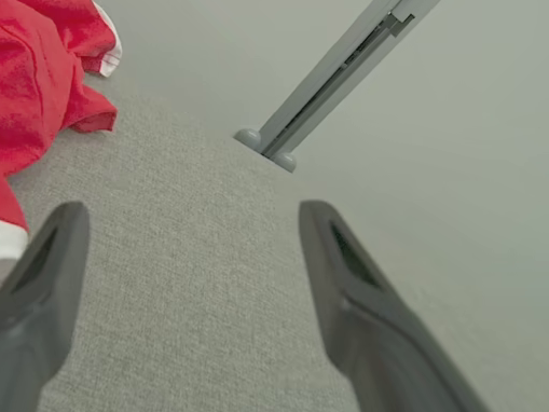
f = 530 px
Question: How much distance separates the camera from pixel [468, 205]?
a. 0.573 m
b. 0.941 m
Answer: b

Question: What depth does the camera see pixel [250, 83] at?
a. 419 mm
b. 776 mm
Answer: b

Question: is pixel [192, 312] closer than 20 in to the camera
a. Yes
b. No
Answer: a

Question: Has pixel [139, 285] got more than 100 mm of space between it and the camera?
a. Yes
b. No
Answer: a

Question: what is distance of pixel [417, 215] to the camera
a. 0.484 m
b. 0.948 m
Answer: b

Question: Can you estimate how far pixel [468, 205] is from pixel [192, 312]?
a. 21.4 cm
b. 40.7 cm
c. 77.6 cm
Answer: c

